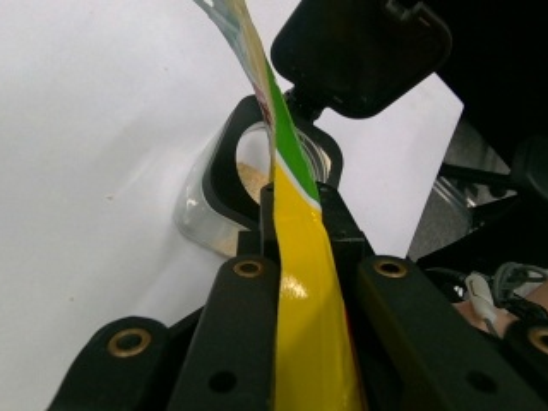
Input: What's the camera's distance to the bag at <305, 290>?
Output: 3.0 in
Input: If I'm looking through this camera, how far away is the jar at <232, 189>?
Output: 7.4 in
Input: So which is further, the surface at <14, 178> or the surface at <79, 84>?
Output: the surface at <79, 84>
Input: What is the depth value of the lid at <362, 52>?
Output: 7.4 in
